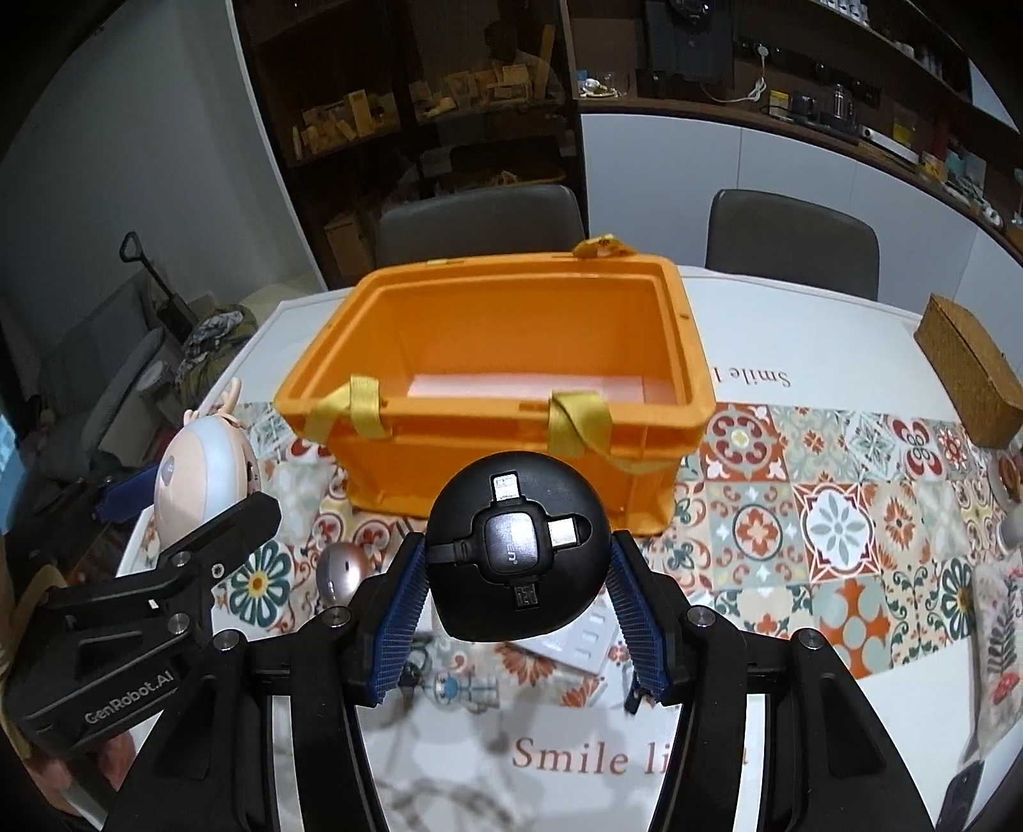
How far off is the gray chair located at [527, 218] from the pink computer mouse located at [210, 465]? about 25.3 inches
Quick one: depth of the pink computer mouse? about 4.4 inches
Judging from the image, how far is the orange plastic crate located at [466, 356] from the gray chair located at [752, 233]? about 20.4 inches
